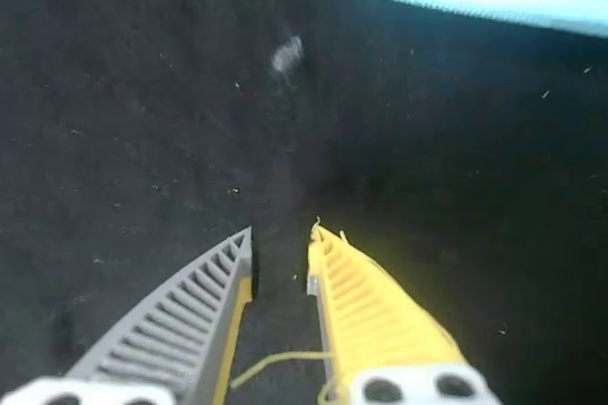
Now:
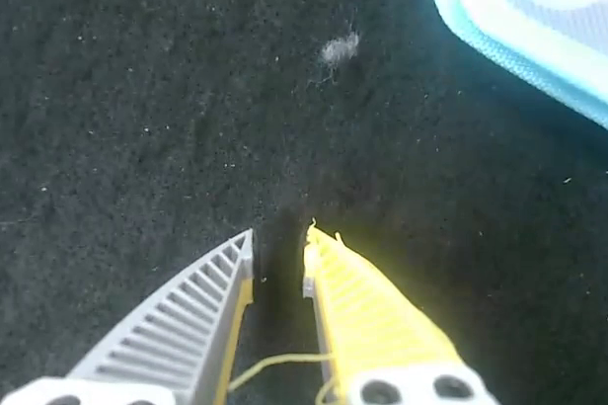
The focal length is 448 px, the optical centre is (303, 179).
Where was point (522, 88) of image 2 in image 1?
[471, 24]
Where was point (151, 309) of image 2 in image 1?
on the gripper
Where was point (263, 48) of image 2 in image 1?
[221, 80]
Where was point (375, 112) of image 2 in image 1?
[339, 99]
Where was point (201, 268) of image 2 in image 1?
on the gripper
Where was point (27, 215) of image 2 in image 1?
[92, 286]
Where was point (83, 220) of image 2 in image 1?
[135, 276]
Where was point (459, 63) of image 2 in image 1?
[402, 24]
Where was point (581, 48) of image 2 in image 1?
out of view
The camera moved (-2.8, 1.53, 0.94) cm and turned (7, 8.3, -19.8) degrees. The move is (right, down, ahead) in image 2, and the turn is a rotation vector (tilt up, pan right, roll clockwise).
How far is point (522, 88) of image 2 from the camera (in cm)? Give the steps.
In image 1: (471, 24)
Lens distortion: small
With the camera's turn undone = (471, 24) rotated by (-7, -8.3, 19.8) degrees = (428, 138)
Disparity in x = 428 − 522 = -94 px
Pixels from centre = 428 − 303 = 125 px
Depth = (focal length × move right − pixels from centre × move ahead) ÷ disparity = (448 × (-2.8) − 125 × 0.94) ÷ (-94) = (-1254.4 − 117.5) ÷ (-94) = -1371.9 ÷ (-94) = 14.6 cm
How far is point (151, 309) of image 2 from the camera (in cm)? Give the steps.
In image 1: it moves with the camera, so can't triangulate
Estimated depth ≈ 9.6 cm
